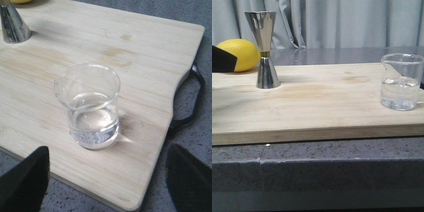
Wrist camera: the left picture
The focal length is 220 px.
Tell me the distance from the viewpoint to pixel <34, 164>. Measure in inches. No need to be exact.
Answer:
4 inches.
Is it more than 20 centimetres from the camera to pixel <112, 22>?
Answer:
Yep.
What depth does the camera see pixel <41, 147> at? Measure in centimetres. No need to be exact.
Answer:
11 centimetres.
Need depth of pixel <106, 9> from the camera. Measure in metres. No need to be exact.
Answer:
0.36 metres.
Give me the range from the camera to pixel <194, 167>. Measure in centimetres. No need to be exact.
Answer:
9 centimetres.
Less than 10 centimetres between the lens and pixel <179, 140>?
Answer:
Nope.
